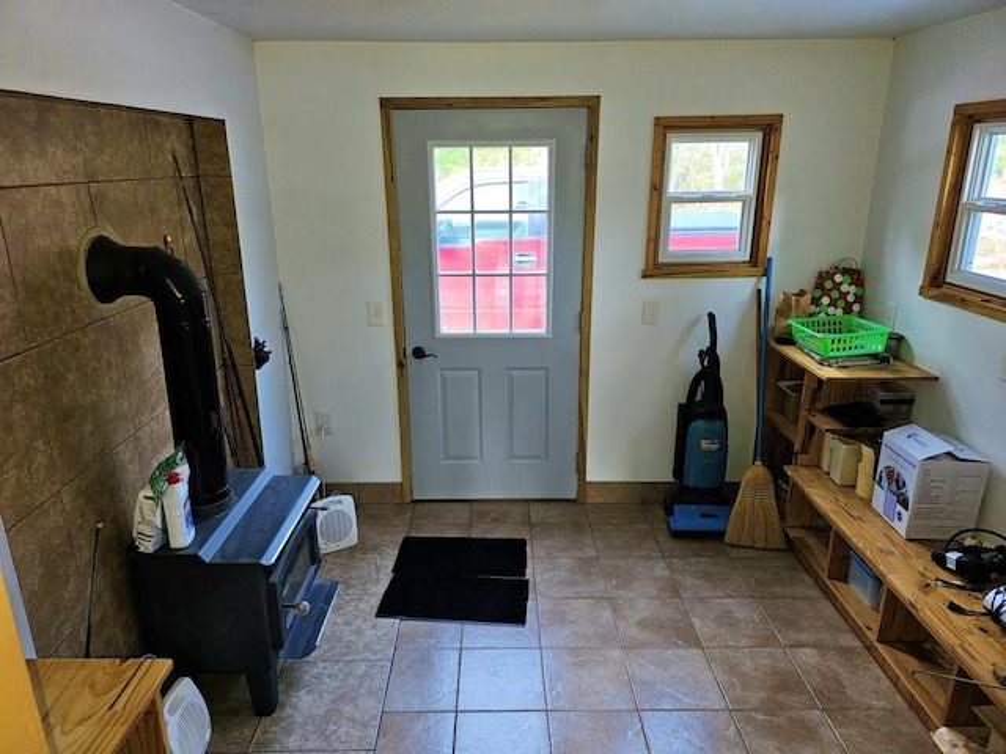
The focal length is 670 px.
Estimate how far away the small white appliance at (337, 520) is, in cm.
326.0
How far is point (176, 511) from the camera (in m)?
2.045
